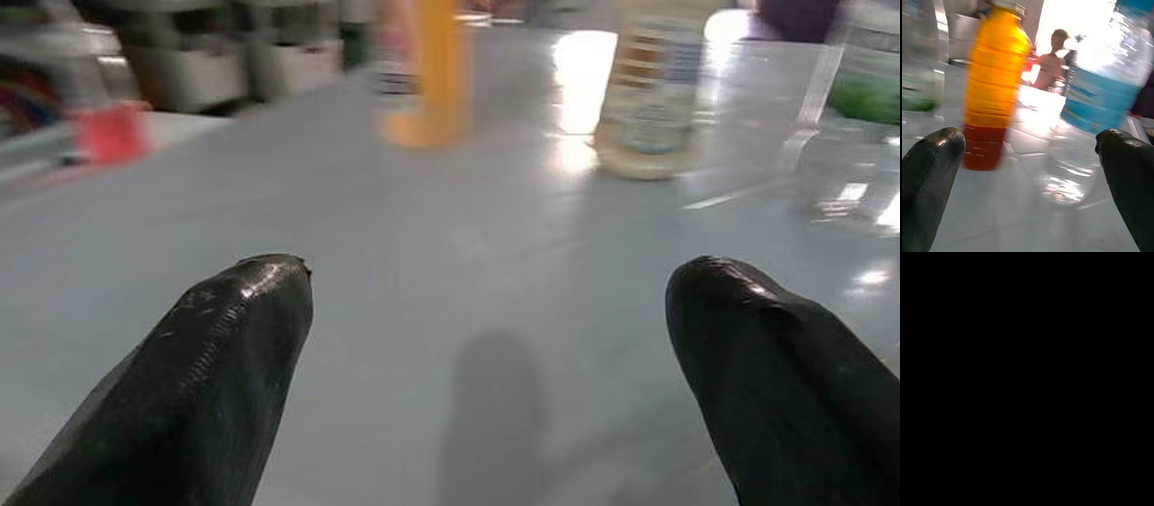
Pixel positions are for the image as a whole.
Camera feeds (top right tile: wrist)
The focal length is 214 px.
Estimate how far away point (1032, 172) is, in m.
0.274
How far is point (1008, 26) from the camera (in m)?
0.200
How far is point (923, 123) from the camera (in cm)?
26.3
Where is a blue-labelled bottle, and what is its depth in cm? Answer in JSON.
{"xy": [1097, 105], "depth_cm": 18.6}
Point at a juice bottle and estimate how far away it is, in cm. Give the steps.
Position in the image: (990, 89)
Opposite edges: (968, 79), (1017, 92)
Size in pixels = √((1017 - 968)² + (92 - 79)²) = 51 px
Actual size ≈ 5.4 cm
Distance = focal length · actual size / size in pixels = 214 · 5.4 / 51 = 22.7 cm
